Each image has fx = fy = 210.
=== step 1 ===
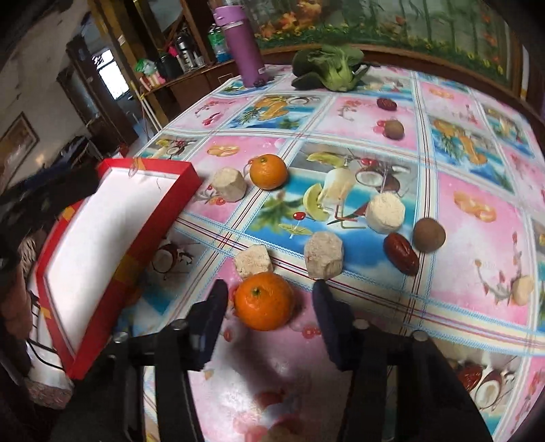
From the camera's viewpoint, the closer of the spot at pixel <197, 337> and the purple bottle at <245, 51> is the spot at pixel <197, 337>.
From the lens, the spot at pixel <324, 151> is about 196 mm away.
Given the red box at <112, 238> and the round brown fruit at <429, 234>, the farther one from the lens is the red box.
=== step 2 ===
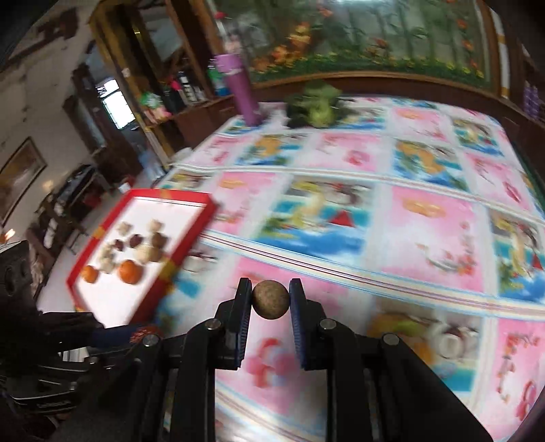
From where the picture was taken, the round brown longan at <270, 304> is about 108 mm away.
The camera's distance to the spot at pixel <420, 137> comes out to 284 mm.
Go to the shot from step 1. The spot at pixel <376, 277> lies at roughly 118 mm from the camera.
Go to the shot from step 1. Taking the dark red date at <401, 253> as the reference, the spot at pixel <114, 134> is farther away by 2444 mm.
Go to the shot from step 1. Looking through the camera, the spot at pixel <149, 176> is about 250 mm away.
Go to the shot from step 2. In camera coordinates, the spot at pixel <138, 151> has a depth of 3325 mm.
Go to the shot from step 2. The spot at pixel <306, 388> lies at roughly 123 mm from the camera.
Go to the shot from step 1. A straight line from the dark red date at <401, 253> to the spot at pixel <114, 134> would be 3986 mm long.
